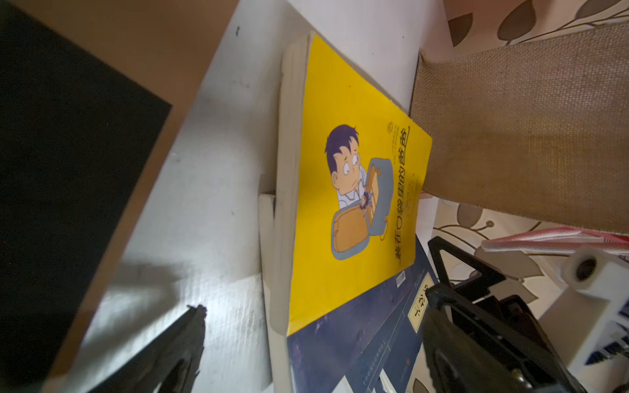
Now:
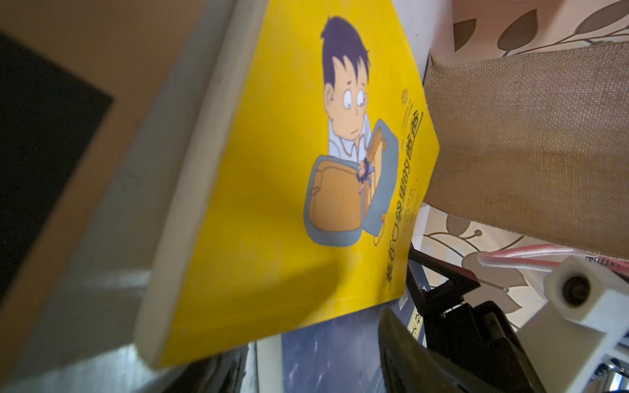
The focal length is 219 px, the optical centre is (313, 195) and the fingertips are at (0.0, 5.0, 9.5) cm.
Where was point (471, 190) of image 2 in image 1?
[464, 176]
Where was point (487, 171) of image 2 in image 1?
[478, 157]
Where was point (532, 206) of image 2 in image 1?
[520, 187]
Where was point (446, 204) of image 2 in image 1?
[441, 191]
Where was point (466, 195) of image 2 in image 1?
[459, 181]
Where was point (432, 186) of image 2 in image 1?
[428, 175]
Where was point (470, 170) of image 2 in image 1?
[463, 157]
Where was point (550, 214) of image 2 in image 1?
[537, 193]
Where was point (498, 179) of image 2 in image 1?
[488, 164]
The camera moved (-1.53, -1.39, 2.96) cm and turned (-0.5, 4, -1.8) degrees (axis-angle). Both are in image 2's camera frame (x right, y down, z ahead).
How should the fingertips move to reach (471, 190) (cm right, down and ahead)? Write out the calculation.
Match in image 1: (464, 176)
Lens distortion: small
With the camera's turn undone = (464, 176) rotated by (0.5, -4, 1.8) degrees = (443, 179)
Parallax in x = 443 - 471 = -28 px
Pixels from centre = 443 - 313 = 130 px
Depth = (focal length * move right - pixels from centre * move ahead) / parallax = (219 * (-1.53) - 130 * 2.96) / (-28) = (-335.07 - 384.8) / (-28) = -719.87 / (-28) = 25.7 cm
Right of the camera = (x - centre x) * depth / focal length = (471 - 313) * 25.7 / 219 = 18.5 cm
Down from the camera = (y - centre y) * depth / focal length = (190 - 195) * 25.7 / 219 = -0.6 cm
From the fingertips = (right, down, depth) - fingertips = (18.5, -0.6, 25.7) - (0.0, 5.0, 9.5) = (18.5, -5.6, 16.2) cm
Between the fingers? no
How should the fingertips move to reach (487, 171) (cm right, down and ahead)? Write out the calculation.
Match in image 1: (478, 157)
Lens distortion: small
With the camera's turn undone = (478, 157) rotated by (0.5, -4, 1.8) degrees = (456, 162)
Parallax in x = 456 - 487 = -31 px
Pixels from centre = 456 - 313 = 143 px
Depth = (focal length * move right - pixels from centre * move ahead) / parallax = (219 * (-1.53) - 143 * 2.96) / (-31) = (-335.07 - 423.28) / (-31) = -758.35 / (-31) = 24.5 cm
Right of the camera: about 19.4 cm
Down from the camera: about -2.5 cm
From the fingertips = (right, down, depth) - fingertips = (19.4, -2.5, 24.5) - (0.0, 5.0, 9.5) = (19.4, -7.5, 15.0) cm
Between the fingers? no
